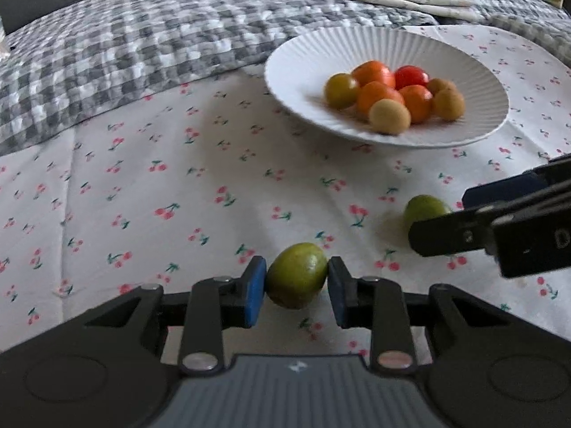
Question: Taking image rows numbered from the bottom, is the row of the yellow-green tomato at pixel <342, 89> minus the row of the yellow-green fruit at pixel <295, 277> positive or negative?
Answer: positive

Question: Moving the yellow-green tomato at pixel <342, 89> and the yellow-green fruit at pixel <295, 277> only sideways so that one eclipses the other as seen from the camera, which gets eclipsed, the yellow-green fruit at pixel <295, 277> or the yellow-green tomato at pixel <342, 89>?
Answer: the yellow-green tomato

Question: Starting at the red tomato at pixel <406, 75> in the picture, which direction, right or left, leads horizontally to the yellow-green fruit at pixel <295, 277>?
Answer: left

Question: Looking at a see-through print of this image from behind, is the yellow-green fruit at pixel <295, 277> to the right or left of the red tomato at pixel <406, 75>?
Answer: right

Question: To move the cloth at pixel <199, 177> off the picture by the shortest route, should it be slid left or right?
Answer: left

